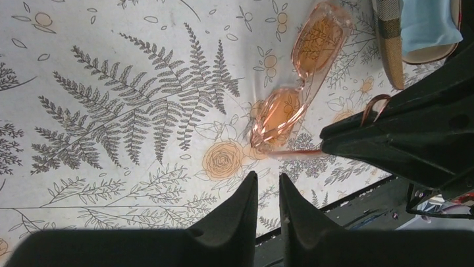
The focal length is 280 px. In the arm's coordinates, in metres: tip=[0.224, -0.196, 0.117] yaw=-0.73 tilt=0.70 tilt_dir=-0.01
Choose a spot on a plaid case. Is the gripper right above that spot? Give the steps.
Plaid case: pixel (387, 6)
Where the gripper would land: (199, 115)
Error right in the picture ≈ 0.151 m
Error up in the picture ≈ 0.083 m
Picture right, in the arm's axes = (cos(yaw), sin(yaw)) = (cos(-0.73), sin(-0.73)) = (0.745, -0.667)
Picture up, in the arm's axes = (-sin(yaw), cos(yaw)) = (0.667, 0.745)
Move = error right × picture right + error up × picture up = 0.151 × (0.745, -0.667) + 0.083 × (0.667, 0.745) = (0.168, -0.039) m
Goal = tip + move = (0.224, -0.196) + (0.168, -0.039) = (0.392, -0.235) m
Length of the move = √(0.168² + (-0.039)²) = 0.172 m
Lined up (within 0.02 m)? 0.172 ≥ 0.02, so no
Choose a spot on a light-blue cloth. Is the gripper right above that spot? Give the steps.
Light-blue cloth: pixel (429, 30)
Where the gripper would land: (199, 115)
Error right in the picture ≈ 0.245 m
Error up in the picture ≈ 0.061 m
Picture right, in the arm's axes = (cos(yaw), sin(yaw)) = (cos(-0.73), sin(-0.73)) = (0.745, -0.667)
Picture up, in the arm's axes = (-sin(yaw), cos(yaw)) = (0.667, 0.745)
Move = error right × picture right + error up × picture up = 0.245 × (0.745, -0.667) + 0.061 × (0.667, 0.745) = (0.223, -0.118) m
Goal = tip + move = (0.224, -0.196) + (0.223, -0.118) = (0.447, -0.314) m
Length of the move = √(0.223² + (-0.118)²) = 0.252 m
Lined up (within 0.02 m)? 0.252 ≥ 0.02, so no
